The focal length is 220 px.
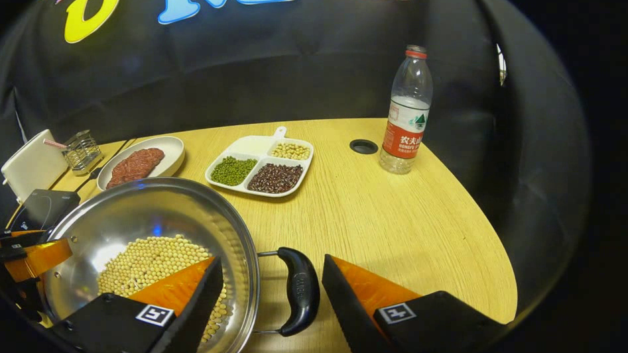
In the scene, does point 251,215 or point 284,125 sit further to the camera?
point 284,125

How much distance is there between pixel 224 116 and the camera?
502 mm

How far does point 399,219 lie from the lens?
10.42 inches

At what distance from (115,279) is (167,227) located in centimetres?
11.3

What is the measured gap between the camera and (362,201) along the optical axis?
0.967ft

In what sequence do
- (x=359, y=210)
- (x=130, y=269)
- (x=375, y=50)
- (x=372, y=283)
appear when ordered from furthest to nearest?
1. (x=375, y=50)
2. (x=359, y=210)
3. (x=130, y=269)
4. (x=372, y=283)

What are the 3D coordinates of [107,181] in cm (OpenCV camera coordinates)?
(-41.1, 1.6, 27.9)

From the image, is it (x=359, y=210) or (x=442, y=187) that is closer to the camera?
(x=359, y=210)

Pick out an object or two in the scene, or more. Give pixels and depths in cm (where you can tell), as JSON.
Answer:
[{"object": "pot", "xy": [158, 220], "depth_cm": 20.9}, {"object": "water bottle", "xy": [406, 110]}]

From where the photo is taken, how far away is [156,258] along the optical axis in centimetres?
17.9

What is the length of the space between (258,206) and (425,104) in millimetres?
296

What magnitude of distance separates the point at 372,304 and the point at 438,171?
34.9 cm

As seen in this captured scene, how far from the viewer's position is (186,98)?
0.446 metres

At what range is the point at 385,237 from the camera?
24.2cm

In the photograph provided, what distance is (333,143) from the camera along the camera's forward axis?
435 mm

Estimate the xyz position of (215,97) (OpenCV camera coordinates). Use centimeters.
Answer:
(-24.1, -23.0, 46.3)

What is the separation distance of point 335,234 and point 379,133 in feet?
1.084

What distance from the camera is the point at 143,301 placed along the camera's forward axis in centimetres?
6.1
